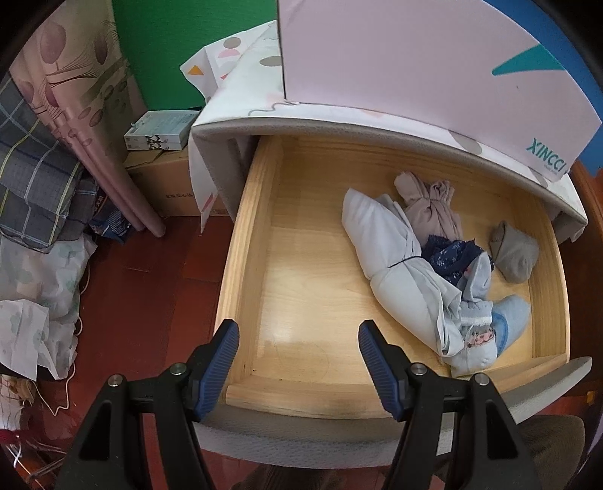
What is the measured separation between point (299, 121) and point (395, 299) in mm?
164

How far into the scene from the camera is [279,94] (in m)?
0.14

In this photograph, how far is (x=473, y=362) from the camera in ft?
0.54

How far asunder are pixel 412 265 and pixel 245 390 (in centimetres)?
17.3

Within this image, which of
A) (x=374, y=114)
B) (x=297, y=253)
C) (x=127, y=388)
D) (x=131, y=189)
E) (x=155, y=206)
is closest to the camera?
(x=127, y=388)

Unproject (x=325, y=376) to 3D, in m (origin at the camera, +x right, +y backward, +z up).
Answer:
(0.026, -0.206, -0.115)

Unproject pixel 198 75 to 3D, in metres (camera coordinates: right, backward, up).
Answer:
(-0.189, -0.303, 0.346)

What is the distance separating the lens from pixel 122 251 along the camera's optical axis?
61.2 centimetres

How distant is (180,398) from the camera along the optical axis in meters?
0.06

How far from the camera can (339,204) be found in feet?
0.90

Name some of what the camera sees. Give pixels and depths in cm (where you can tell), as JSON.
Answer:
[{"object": "cardboard carton", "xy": [165, 184], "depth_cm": 49.7}, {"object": "small box", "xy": [161, 130], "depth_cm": 43.1}, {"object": "floral curtain", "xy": [76, 98]}]

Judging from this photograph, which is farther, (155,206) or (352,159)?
(155,206)

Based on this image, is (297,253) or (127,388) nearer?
(127,388)

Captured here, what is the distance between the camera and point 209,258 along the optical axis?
23.86 inches

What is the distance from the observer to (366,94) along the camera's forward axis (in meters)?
0.13

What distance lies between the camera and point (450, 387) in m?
0.06

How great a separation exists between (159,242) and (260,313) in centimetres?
56.3

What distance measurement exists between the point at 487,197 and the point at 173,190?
0.69 m
